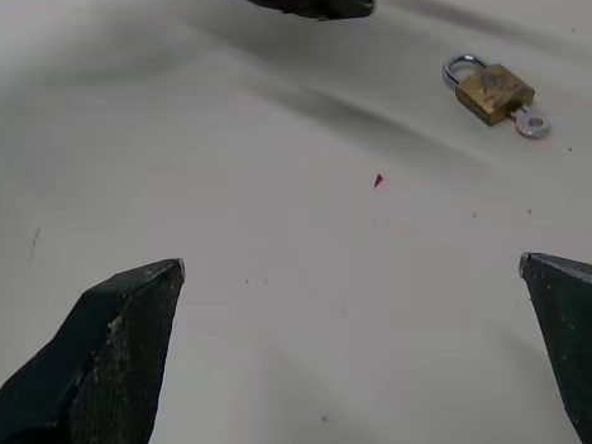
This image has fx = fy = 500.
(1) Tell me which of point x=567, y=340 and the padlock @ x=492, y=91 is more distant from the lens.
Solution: The padlock @ x=492, y=91 sits farther back.
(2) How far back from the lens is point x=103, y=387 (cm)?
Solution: It's 6.5 centimetres away.
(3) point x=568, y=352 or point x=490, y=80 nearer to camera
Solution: Going with point x=568, y=352.
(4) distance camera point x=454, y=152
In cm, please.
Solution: The depth is 19.8 centimetres.
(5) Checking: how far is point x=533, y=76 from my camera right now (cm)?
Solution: I'd say 21.4 centimetres.
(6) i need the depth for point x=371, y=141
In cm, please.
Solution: Point x=371, y=141 sits about 20.8 centimetres away.
